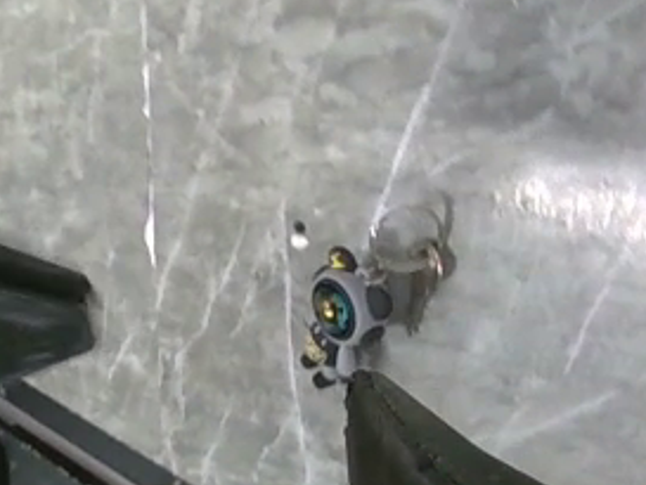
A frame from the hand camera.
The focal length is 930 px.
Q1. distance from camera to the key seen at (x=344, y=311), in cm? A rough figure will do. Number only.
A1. 30

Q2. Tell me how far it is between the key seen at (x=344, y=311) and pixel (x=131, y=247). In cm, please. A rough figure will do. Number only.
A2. 14

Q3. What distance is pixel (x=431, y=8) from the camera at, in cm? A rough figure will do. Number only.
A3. 28

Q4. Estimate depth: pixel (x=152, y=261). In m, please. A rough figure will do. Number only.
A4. 0.40

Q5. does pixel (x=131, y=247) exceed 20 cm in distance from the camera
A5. yes

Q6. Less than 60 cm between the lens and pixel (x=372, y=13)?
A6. yes

